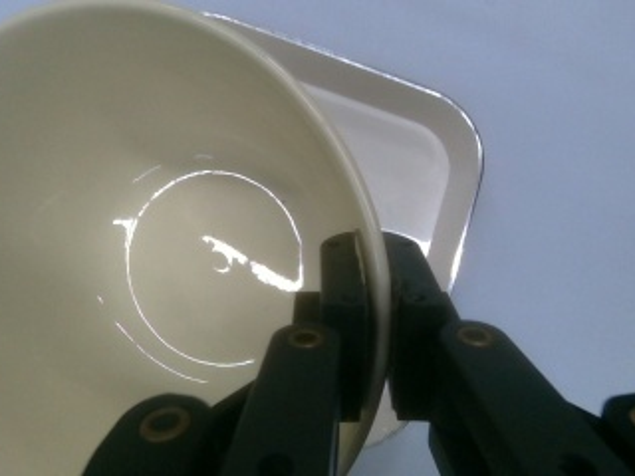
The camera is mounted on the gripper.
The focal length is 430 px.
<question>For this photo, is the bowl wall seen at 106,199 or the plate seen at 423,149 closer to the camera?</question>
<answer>The bowl wall</answer>
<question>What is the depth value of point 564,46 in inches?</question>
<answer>8.1 inches</answer>
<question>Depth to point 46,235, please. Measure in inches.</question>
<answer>5.9 inches</answer>
